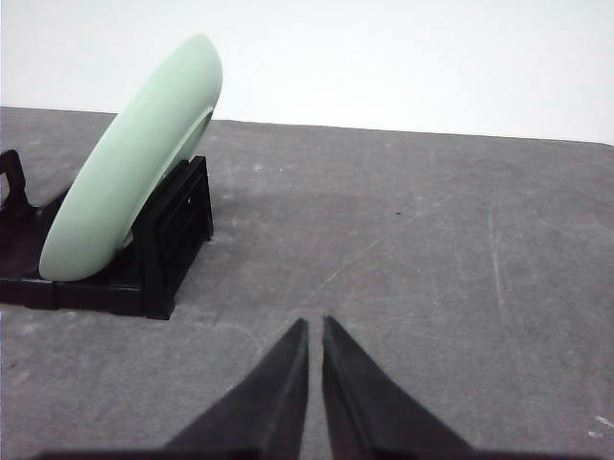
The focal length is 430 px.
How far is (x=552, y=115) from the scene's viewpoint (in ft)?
2.202

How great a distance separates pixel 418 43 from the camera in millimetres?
636

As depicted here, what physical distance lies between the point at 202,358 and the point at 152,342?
0.038 m

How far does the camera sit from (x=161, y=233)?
284 millimetres

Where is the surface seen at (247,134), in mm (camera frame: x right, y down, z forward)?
(-102, -142, 651)

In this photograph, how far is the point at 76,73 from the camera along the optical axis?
2.265 ft

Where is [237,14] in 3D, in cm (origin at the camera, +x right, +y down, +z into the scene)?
(-11.3, -31.2, 63.4)

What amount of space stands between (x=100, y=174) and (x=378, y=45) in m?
0.526

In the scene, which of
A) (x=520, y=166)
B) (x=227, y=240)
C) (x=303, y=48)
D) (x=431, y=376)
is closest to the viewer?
(x=431, y=376)

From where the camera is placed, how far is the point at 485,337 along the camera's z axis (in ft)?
0.988

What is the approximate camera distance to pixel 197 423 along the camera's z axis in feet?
0.243

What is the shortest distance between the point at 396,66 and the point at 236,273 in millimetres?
451

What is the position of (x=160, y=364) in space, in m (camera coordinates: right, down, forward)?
(-0.096, 0.084, 0.270)

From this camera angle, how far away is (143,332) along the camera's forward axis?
294mm

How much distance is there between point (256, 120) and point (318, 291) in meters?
0.446

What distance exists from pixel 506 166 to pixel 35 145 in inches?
24.58

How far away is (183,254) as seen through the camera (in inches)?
13.43

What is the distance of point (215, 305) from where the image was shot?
1.047 ft

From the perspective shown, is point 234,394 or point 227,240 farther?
point 227,240

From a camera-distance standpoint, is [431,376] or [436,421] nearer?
[436,421]

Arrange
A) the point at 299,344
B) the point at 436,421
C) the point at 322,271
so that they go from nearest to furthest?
1. the point at 436,421
2. the point at 299,344
3. the point at 322,271

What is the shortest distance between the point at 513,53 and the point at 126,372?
2.111 feet

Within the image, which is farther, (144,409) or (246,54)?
(246,54)
